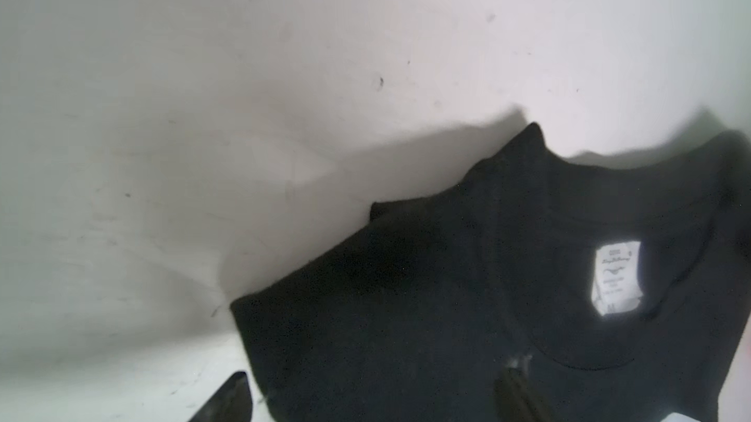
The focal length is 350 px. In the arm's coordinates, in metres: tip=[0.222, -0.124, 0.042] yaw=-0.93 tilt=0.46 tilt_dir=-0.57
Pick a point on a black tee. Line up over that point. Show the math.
Black tee: at (425, 312)
Going straight down, the gripper lands at: (348, 328)
Gap right in the picture ≈ 0.029 m
Gap up in the picture ≈ 0.000 m
Picture right, in the arm's axes = (cos(yaw), sin(yaw)) = (cos(-0.93), sin(-0.93)) = (0.598, -0.802)
Picture up, in the arm's axes = (-sin(yaw), cos(yaw)) = (0.802, 0.598)
Move = gap right × picture right + gap up × picture up = 0.029 × (0.598, -0.802) + 0.000 × (0.802, 0.598) = (0.017, -0.023) m
Goal = tip + move = (0.222, -0.124) + (0.017, -0.023) = (0.239, -0.147) m
Length of the move = √(0.017² + (-0.023)²) = 0.029 m
Lined up before moving (within 0.02 m)? 0.029 ≥ 0.02, so no
